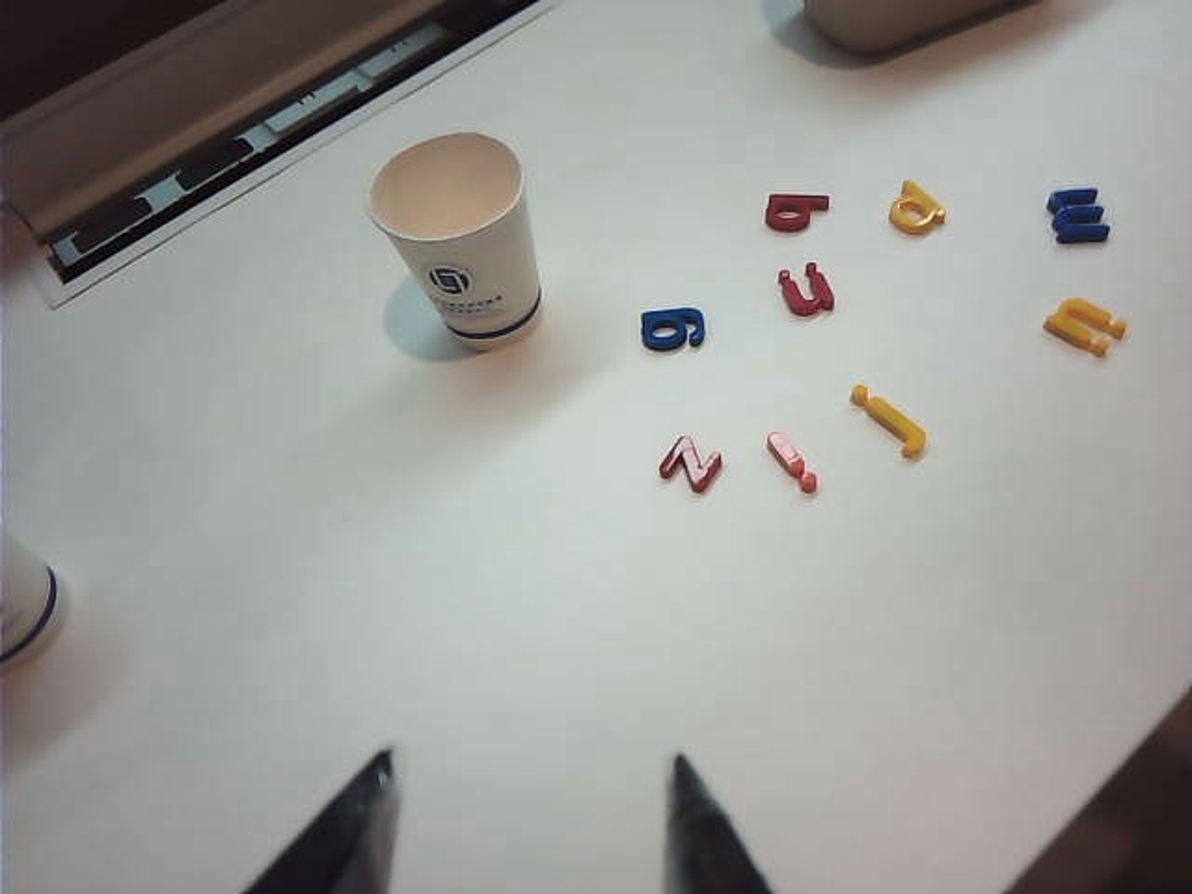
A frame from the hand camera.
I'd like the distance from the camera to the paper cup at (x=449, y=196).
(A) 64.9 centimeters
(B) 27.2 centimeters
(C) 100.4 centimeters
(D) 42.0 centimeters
(D) 42.0 centimeters

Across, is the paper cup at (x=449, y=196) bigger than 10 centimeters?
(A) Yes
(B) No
(B) No

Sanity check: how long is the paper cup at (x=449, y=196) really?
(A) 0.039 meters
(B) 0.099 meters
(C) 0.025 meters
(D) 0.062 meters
(B) 0.099 meters

